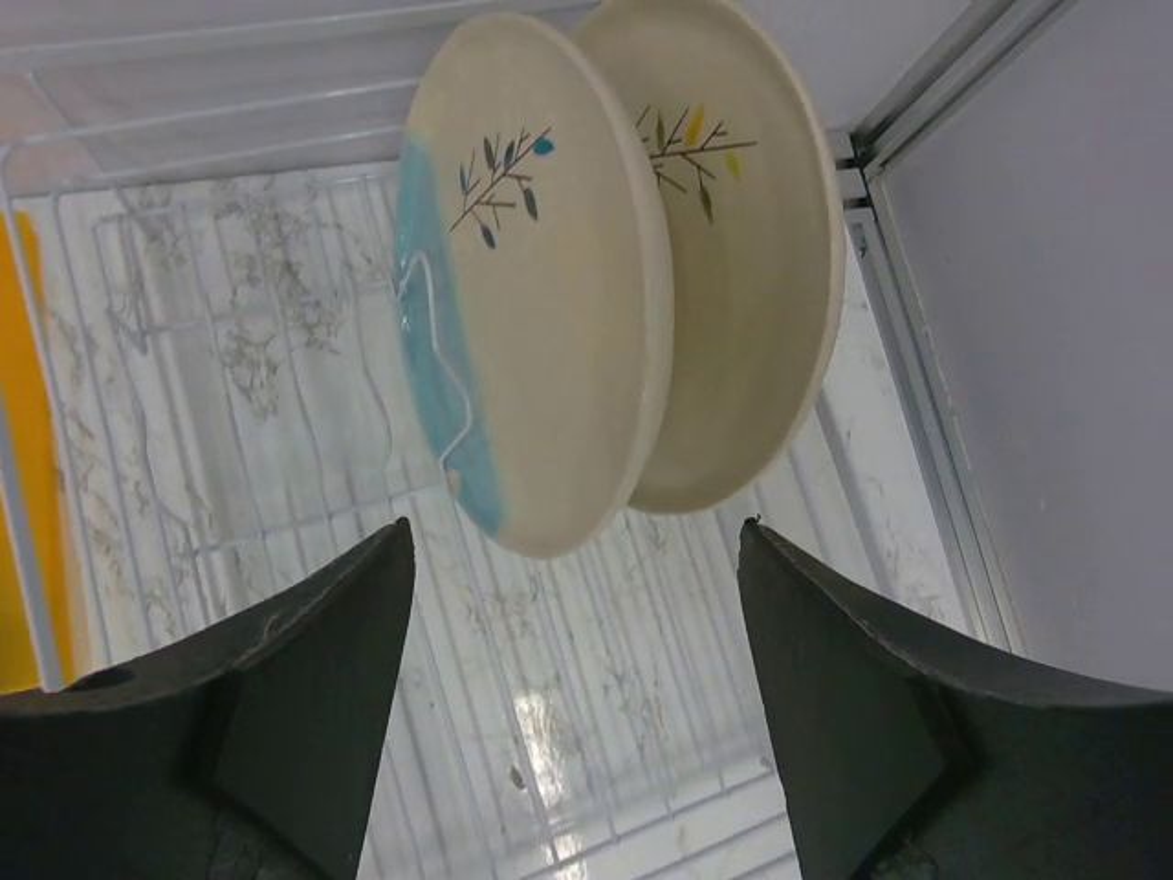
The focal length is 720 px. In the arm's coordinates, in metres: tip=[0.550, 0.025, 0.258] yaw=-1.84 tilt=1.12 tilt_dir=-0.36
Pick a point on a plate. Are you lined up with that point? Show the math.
Plate: pixel (532, 233)
Spot straight below the gripper: (490, 589)
Gap right in the picture ≈ 0.001 m
Gap up in the picture ≈ 0.121 m
Picture right, in the arm's axes = (cos(yaw), sin(yaw)) = (cos(-1.84), sin(-1.84)) = (-0.266, -0.964)
Picture up, in the arm's axes = (-sin(yaw), cos(yaw)) = (0.964, -0.266)
Move = gap right × picture right + gap up × picture up = 0.001 × (-0.266, -0.964) + 0.121 × (0.964, -0.266) = (0.116, -0.033) m
New position = tip + move = (0.550, 0.025) + (0.116, -0.033) = (0.666, -0.008) m
Distance to move = √(0.116² + (-0.033)²) = 0.121 m
Lined up (within 0.02 m)? 0.121 ≥ 0.02, so no
